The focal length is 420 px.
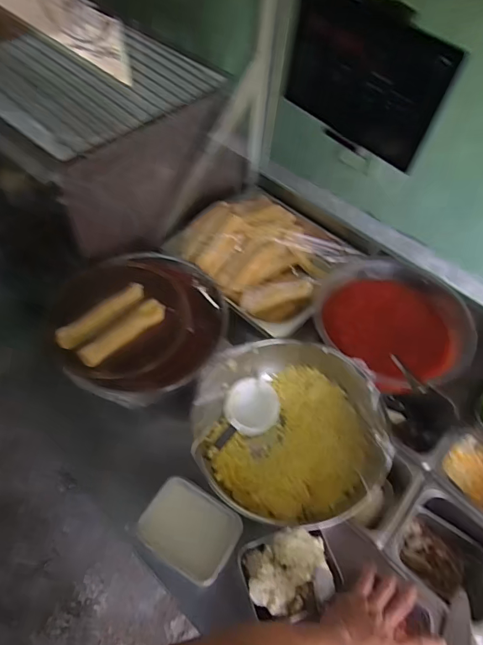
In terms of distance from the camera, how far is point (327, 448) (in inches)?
27.54

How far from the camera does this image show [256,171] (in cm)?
104.0

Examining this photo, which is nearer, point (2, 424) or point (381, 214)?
point (2, 424)

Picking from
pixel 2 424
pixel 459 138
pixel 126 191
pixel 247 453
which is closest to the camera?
pixel 247 453

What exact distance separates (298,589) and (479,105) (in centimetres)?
178.9

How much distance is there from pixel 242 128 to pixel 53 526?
4.253ft

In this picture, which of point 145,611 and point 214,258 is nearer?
point 214,258

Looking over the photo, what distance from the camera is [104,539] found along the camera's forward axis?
1299 millimetres

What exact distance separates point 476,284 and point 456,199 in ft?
1.380

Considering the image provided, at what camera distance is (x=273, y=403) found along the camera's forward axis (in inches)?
29.38

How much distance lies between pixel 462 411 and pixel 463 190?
1407 millimetres

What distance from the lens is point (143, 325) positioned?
2.396ft

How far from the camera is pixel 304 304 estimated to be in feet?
2.944

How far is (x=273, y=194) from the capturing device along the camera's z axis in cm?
107.4

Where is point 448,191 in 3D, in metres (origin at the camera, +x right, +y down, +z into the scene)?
(0.941, -0.594, 1.917)

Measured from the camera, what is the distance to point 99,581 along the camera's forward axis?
1.263 meters

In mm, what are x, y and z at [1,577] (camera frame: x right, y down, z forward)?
(-723, 767, 1270)

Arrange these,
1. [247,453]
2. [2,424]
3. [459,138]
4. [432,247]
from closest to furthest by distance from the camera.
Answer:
[247,453]
[2,424]
[459,138]
[432,247]

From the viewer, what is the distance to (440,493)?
0.707 meters

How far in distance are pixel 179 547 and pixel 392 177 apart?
1958mm

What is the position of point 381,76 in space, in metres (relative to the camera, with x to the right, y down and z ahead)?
(0.186, -0.327, 0.560)

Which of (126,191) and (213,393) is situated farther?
(126,191)

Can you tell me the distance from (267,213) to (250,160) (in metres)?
0.144
